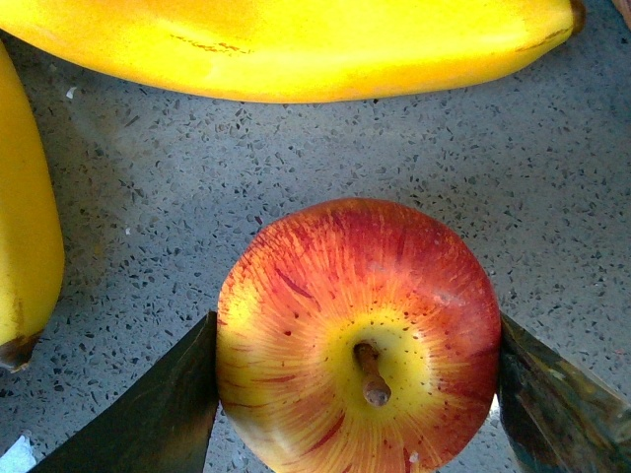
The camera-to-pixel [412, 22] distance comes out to 12.5 cm.
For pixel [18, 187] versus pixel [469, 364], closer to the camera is pixel [469, 364].
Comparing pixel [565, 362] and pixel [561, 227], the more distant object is pixel [561, 227].
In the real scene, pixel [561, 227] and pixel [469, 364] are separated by 11.2 cm, point to point.
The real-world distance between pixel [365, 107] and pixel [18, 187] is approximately 12.1 cm.
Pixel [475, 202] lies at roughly 15.9 cm from the camera.
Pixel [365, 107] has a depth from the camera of 15.8 cm.
